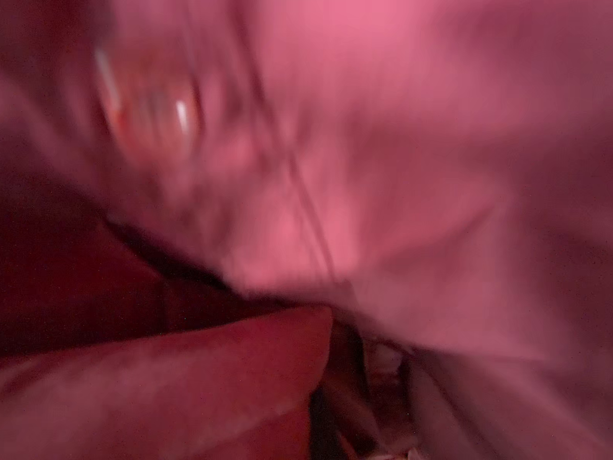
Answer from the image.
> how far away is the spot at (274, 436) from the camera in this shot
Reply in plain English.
Roughly 6.3 centimetres.
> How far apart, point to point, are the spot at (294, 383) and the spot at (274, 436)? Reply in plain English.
roughly 1.2 centimetres
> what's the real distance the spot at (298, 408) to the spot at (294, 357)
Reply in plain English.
Just about 1.2 centimetres.
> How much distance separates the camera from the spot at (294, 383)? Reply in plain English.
Roughly 7.2 centimetres.
